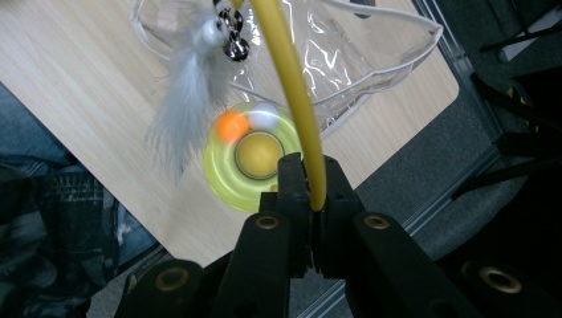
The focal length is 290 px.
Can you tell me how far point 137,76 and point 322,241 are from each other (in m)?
0.43

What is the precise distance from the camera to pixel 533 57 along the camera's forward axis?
1.33m

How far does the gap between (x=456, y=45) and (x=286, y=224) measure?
1.47 m

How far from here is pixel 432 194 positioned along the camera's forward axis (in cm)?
128.8

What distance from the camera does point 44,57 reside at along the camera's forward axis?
396 millimetres

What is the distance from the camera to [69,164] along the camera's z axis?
49.1cm

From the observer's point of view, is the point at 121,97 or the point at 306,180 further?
the point at 121,97

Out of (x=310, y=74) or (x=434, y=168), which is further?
(x=434, y=168)

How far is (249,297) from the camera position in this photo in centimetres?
5.0

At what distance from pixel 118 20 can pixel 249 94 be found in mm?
214

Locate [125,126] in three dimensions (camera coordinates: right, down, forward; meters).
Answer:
(-0.231, -0.048, 0.427)

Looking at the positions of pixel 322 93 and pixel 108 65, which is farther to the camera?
pixel 322 93

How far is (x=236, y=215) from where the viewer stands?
47.9cm

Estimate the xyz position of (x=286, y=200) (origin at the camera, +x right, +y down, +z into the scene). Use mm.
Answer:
(2, 12, 82)

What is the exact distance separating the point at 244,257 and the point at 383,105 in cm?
51.2

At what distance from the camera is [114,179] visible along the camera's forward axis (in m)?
0.43

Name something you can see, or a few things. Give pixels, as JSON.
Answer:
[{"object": "feather", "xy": [179, 125]}]

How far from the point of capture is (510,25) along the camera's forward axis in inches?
50.79
